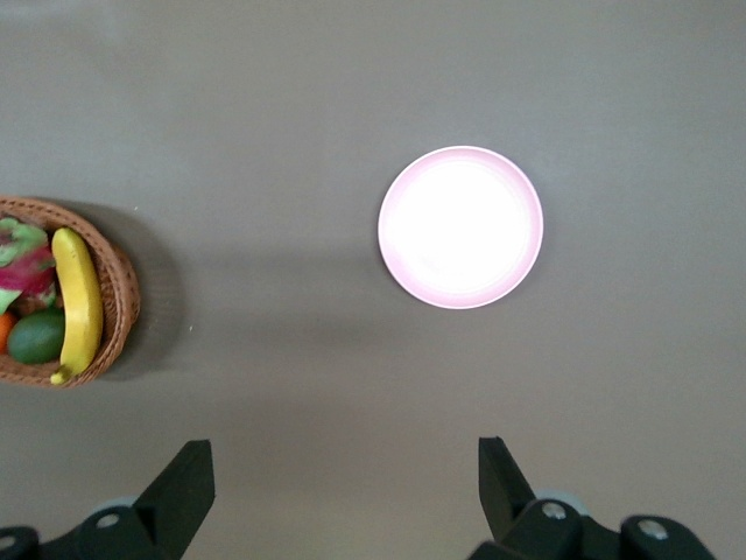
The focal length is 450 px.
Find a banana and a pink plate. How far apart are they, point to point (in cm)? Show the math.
Banana: pixel (76, 273), depth ≈ 57.0 cm
Pink plate: pixel (459, 221), depth ≈ 55.9 cm
Difference in the image plane ≈ 49.0 cm
Depth difference = 57.0 - 55.9 = 1.1 cm
Straight-line distance = sqrt(difference in the image plane^2 + depth difference^2) = sqrt(49.0^2 + 1.1^2) = 49.0 cm
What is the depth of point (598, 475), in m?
0.605
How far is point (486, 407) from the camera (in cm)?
60.5
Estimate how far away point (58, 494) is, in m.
0.700
